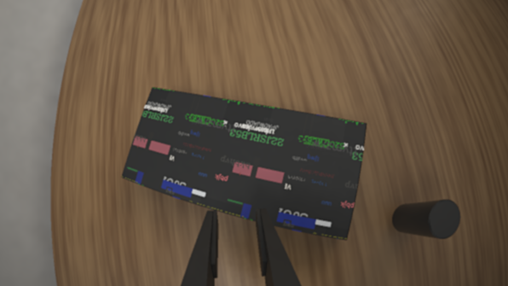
Give me the fingertip distance to the box @ column 250, row 160. Give it in inches. Round it. Number only.
=> 2
Identify whether the cylinder @ column 428, row 218 is left or right of the gripper in the image.
=> right
What's the vertical misalignment between the gripper heading and the point at column 314, row 259, seen in the wrist cam, in inches? Round it.
=> down 3
whats the distance gripper tips -> the point at column 190, row 137
Give it in inches. Round it. Number only.
=> 3
what depth is the cylinder @ column 428, row 218 at
Give it in inches. Round it. Number only.
=> 4
how far r the fingers from the point at column 457, row 189
Give it in inches. Round it. Number only.
=> 7
How far do I shift left or right to line up with the point at column 314, row 259, in inches? Round it.
=> right 2
